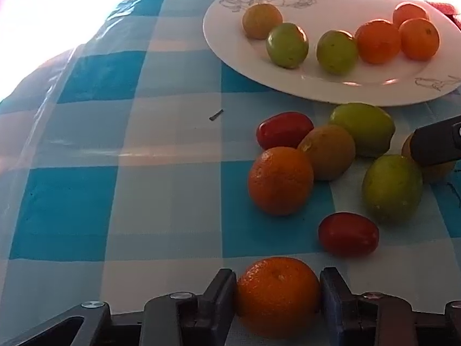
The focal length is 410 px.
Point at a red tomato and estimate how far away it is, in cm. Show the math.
Position in the image: (348, 235)
Opposite edges: (318, 235), (379, 235)
Size in pixels = 379 - 318 = 61 px
Real size ≈ 2.8 cm
Distance from the camera = focal length * real size / size in pixels = 410 * 2.8 / 61 = 18.8 cm
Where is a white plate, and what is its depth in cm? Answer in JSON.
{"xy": [334, 88], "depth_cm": 24.2}
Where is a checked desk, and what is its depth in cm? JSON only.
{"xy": [90, 142], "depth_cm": 22.1}
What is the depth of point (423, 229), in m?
0.197
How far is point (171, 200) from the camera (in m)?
0.201
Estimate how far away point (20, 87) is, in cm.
25.6
